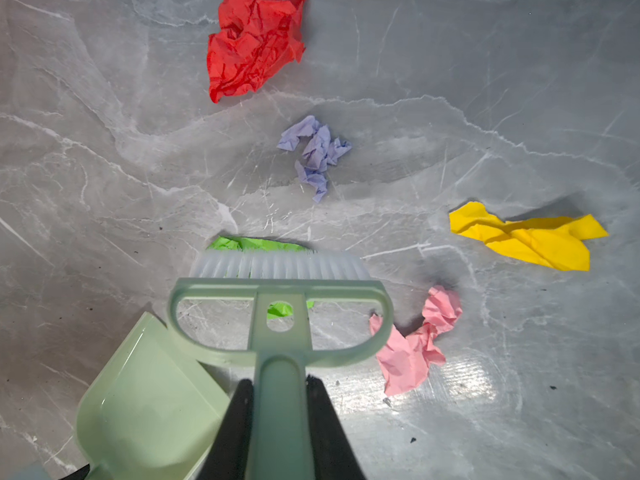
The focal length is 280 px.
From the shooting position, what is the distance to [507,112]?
220 mm

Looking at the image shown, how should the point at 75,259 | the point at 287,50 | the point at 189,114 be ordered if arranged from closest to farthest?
the point at 287,50 → the point at 189,114 → the point at 75,259

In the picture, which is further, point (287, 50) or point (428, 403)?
point (428, 403)

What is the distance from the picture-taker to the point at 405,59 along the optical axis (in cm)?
22.7

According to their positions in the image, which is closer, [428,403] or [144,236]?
[428,403]

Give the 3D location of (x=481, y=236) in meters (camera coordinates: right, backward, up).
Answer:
(0.113, -0.222, 0.002)

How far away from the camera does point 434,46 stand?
22.4 centimetres

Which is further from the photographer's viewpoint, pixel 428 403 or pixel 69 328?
pixel 69 328

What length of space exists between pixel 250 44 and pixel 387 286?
0.211 metres

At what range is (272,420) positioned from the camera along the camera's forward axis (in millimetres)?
73

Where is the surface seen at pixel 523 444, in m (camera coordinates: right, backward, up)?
(0.142, -0.229, -0.136)

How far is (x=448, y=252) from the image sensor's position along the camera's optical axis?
23.0 cm

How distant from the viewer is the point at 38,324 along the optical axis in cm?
29.7

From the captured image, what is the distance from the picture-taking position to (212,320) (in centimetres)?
26.2

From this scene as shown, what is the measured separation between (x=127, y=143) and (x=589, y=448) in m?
0.445

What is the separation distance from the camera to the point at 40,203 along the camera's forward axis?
28.9 centimetres

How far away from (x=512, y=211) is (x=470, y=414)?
144mm

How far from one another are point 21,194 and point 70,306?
0.476ft

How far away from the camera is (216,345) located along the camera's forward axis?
26.2 centimetres

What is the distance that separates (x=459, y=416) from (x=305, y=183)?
0.206 m

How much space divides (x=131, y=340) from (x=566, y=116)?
1.318 feet

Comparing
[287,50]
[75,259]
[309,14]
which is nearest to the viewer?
[287,50]

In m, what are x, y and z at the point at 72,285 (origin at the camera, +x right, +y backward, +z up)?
(-0.284, -0.287, -0.049)
